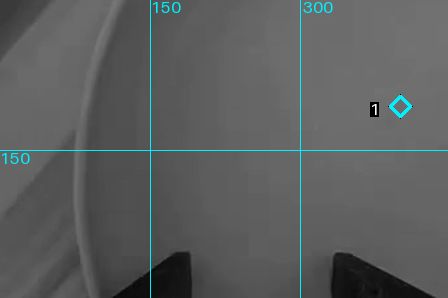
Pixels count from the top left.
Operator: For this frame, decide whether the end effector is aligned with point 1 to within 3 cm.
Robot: No.
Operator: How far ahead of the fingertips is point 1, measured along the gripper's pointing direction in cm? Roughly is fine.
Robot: The forward offset of point 1 from the gripper's fingertips along the gripper's axis is 1 cm.
